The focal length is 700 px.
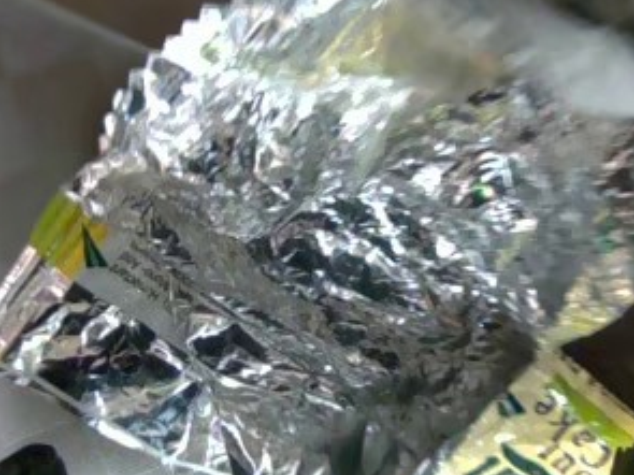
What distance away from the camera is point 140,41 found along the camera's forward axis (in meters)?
0.103

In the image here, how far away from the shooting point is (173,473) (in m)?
0.114

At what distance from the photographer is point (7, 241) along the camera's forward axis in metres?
0.107

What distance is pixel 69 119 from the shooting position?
4.10 inches

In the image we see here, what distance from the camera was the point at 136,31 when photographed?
102mm

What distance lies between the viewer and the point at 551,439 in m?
0.098

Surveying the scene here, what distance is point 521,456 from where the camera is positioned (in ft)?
0.319

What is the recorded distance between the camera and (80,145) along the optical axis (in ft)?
0.344
